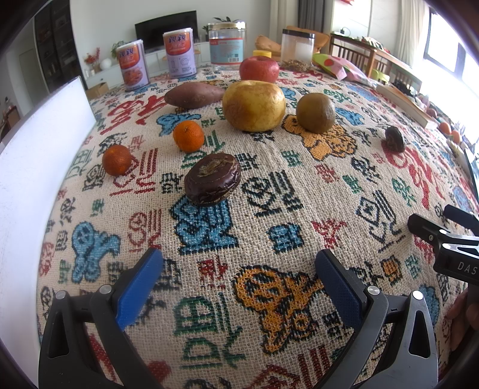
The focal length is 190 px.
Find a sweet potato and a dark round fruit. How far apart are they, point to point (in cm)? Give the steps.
Sweet potato: at (188, 95), depth ~ 20.4 cm
Dark round fruit: at (215, 176), depth ~ 11.8 cm
Gap across the image ~ 12.6 cm
Depth gap = 20.4 - 11.8 = 8.6 cm
Total distance = sqrt(gap across the image**2 + depth gap**2) = sqrt(12.6**2 + 8.6**2) = 15.3 cm
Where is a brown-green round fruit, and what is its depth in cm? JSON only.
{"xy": [315, 108], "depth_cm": 16.7}
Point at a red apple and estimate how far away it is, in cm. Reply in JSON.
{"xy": [260, 68], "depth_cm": 23.2}
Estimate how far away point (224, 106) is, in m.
0.172
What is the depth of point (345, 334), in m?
0.075
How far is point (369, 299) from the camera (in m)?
0.056
